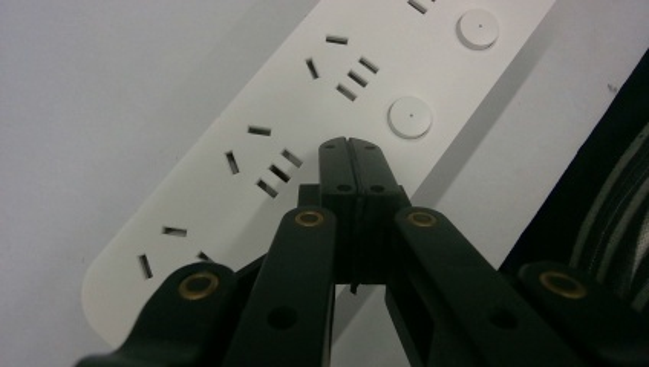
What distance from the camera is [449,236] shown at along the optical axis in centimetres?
7.1

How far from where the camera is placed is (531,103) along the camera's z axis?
0.15m

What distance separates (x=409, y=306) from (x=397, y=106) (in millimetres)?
67

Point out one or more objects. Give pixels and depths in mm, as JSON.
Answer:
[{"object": "white power strip", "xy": [320, 121], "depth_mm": 114}]

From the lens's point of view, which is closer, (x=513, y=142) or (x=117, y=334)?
(x=117, y=334)

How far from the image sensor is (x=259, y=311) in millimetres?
52

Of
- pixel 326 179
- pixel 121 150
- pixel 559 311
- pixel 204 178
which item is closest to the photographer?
pixel 559 311

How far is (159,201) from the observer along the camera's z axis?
0.11 metres

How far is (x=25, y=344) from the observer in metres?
0.13

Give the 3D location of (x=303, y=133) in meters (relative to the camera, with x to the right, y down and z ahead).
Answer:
(-0.007, -0.017, 0.113)

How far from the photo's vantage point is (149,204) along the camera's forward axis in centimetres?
10.8

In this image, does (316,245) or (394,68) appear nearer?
(316,245)

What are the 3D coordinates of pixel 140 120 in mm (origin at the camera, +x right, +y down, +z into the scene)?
(-80, -28, 143)

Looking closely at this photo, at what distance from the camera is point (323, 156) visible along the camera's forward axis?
9.6 centimetres

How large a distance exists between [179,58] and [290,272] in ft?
0.42

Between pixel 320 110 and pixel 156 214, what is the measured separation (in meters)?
0.06

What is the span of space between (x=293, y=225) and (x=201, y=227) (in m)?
0.05

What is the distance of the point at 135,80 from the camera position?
14.6 cm
